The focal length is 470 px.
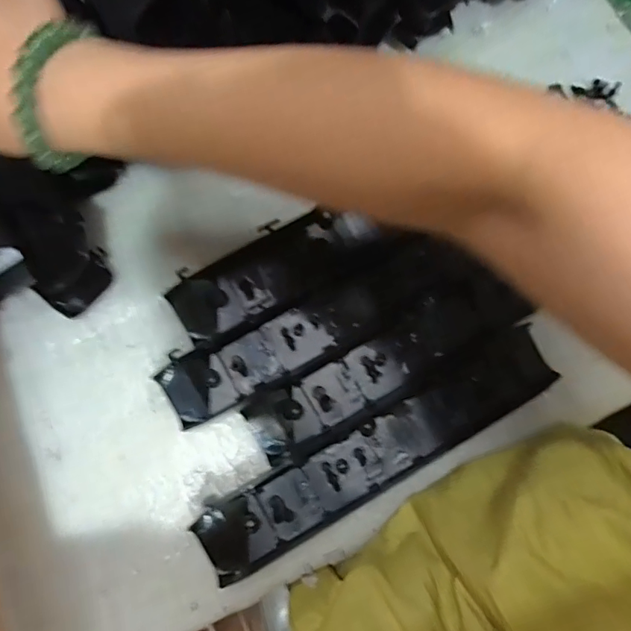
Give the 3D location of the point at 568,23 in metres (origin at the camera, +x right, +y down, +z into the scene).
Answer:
(0.232, -0.268, 0.431)

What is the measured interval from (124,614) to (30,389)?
176mm

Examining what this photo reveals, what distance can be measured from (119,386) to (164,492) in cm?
8.6

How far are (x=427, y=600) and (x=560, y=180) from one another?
0.568 ft

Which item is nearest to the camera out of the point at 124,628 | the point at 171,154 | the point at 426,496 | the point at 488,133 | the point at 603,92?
the point at 488,133

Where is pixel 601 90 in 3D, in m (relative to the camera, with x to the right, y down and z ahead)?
(0.252, -0.198, 0.413)

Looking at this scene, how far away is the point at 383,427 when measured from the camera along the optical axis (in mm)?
344

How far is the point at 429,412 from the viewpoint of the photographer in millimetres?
350

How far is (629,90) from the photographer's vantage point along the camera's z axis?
407 millimetres

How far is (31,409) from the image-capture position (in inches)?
14.07

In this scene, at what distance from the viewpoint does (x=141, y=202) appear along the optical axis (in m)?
0.391

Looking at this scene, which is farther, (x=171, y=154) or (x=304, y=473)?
(x=304, y=473)

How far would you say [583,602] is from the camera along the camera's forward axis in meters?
0.145

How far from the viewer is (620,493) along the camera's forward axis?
17.2 cm

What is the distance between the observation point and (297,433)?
345 millimetres

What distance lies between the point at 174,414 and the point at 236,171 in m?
0.198

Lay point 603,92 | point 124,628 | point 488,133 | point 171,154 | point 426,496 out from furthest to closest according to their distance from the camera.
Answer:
point 603,92, point 124,628, point 426,496, point 171,154, point 488,133

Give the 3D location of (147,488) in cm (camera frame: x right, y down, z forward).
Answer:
(-12.2, 12.6, 34.1)

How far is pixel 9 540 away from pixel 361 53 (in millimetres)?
382

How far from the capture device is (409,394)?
35.1 cm

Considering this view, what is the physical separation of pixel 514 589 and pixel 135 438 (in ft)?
0.913

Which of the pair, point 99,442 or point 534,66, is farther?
point 534,66

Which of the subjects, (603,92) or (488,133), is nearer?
(488,133)
